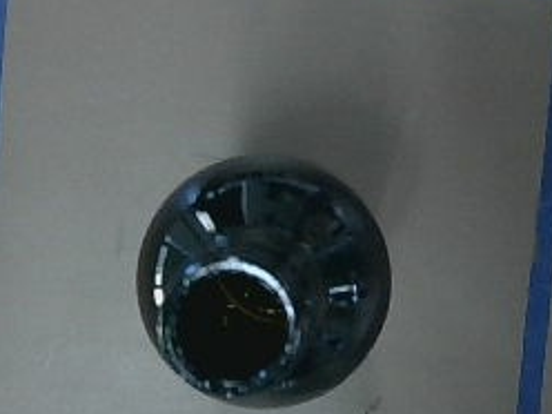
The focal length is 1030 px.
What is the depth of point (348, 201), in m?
0.294
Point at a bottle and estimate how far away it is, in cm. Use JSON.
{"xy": [265, 268], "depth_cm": 21.5}
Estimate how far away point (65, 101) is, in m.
0.434
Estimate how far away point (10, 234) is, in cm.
43.8
